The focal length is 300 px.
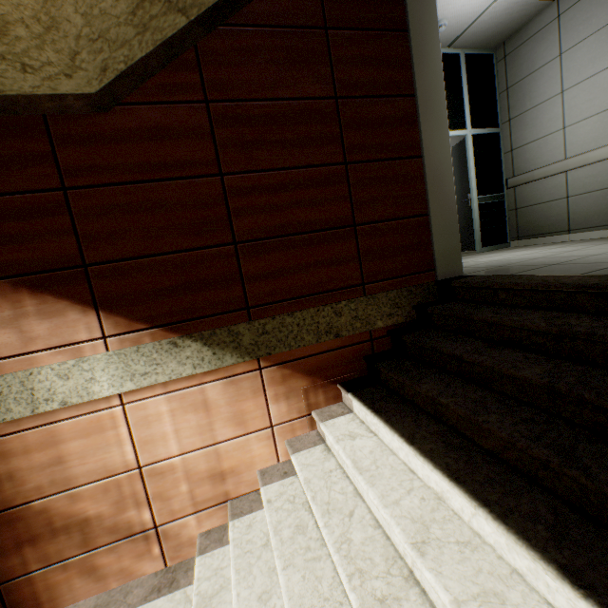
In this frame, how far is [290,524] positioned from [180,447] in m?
0.98

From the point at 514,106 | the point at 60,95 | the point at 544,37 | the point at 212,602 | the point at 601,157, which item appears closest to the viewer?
the point at 60,95

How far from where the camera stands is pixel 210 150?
2.20 meters

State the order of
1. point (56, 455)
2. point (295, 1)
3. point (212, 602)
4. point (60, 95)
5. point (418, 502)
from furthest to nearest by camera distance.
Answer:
point (295, 1) > point (56, 455) > point (212, 602) > point (60, 95) > point (418, 502)

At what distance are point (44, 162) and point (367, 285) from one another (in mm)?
2422

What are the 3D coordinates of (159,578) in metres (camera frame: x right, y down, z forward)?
(-1.09, 2.05, 2.28)

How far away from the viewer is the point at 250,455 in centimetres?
247

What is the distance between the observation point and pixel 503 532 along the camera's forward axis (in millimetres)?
1118

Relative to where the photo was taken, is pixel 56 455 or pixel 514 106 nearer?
pixel 56 455

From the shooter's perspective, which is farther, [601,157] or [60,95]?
[601,157]

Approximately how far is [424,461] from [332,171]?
2117 mm

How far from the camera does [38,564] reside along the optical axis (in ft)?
6.94

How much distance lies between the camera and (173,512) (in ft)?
7.68

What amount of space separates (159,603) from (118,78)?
135 inches

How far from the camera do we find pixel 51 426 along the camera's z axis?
6.77 feet

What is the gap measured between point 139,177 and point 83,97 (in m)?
0.49

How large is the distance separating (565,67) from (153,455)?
6791mm

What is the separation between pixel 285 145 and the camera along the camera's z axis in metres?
2.34

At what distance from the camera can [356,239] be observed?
2.57 meters

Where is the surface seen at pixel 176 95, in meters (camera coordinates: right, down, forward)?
(-0.88, -1.44, 2.10)

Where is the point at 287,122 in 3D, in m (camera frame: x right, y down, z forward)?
(-0.13, -1.39, 2.33)

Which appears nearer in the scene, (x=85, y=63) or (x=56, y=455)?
(x=85, y=63)

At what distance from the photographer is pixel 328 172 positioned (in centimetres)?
245
